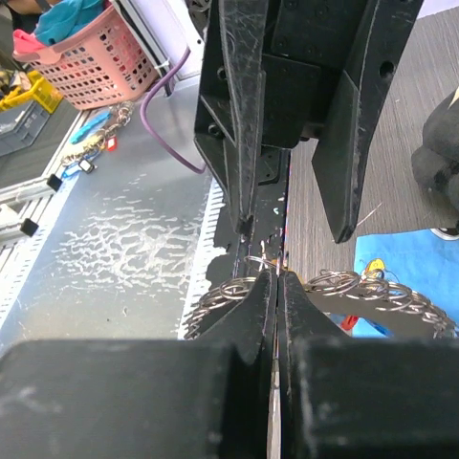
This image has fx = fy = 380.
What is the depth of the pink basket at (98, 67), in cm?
87.5
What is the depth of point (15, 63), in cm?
339.5
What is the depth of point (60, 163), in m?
0.82
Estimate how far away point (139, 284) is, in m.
0.53
